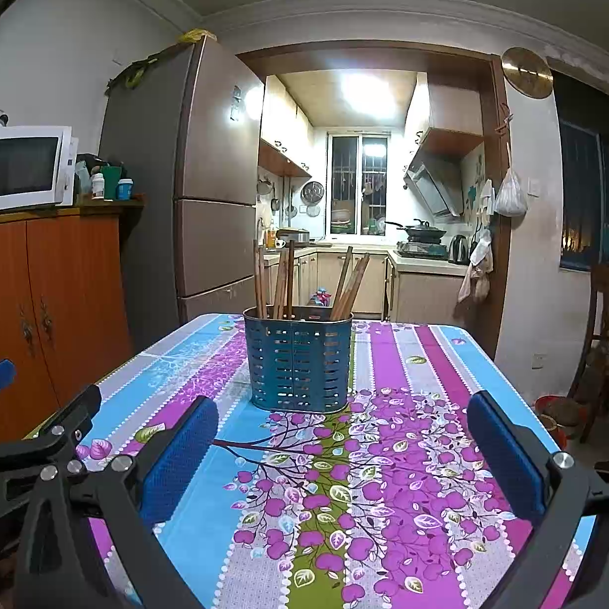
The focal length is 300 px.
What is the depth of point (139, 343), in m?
1.05
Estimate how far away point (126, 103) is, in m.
0.83
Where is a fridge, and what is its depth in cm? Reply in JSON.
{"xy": [182, 131], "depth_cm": 82.1}
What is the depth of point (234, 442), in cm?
35.2
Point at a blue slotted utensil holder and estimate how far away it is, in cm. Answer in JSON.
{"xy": [298, 361], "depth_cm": 40.5}
